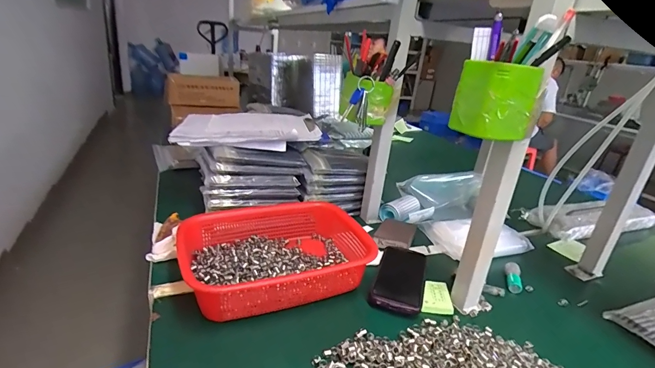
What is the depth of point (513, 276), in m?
0.604
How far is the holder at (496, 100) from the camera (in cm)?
41.1
